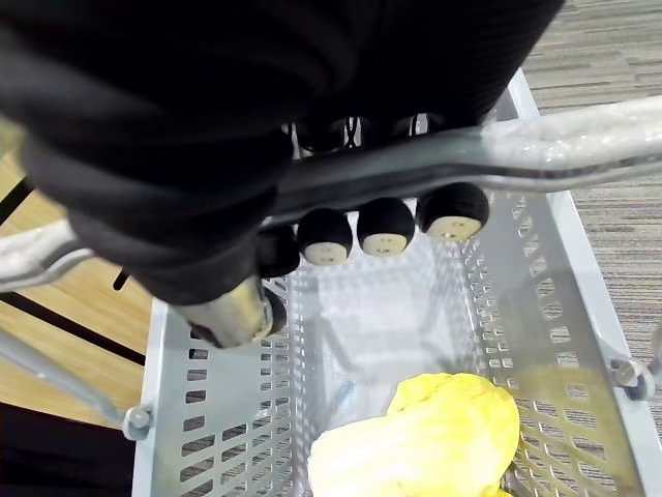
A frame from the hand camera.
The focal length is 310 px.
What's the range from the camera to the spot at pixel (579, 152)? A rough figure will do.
Looks like 7 centimetres.
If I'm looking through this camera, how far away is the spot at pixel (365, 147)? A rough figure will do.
The camera is 8 centimetres from the spot at pixel (365, 147).
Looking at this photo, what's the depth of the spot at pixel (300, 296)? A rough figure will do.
Roughly 39 centimetres from the viewpoint.
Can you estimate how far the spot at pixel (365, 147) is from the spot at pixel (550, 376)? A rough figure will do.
About 18 centimetres, straight-line.
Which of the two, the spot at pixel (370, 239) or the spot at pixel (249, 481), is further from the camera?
the spot at pixel (249, 481)
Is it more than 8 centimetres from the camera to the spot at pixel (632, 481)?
Yep.
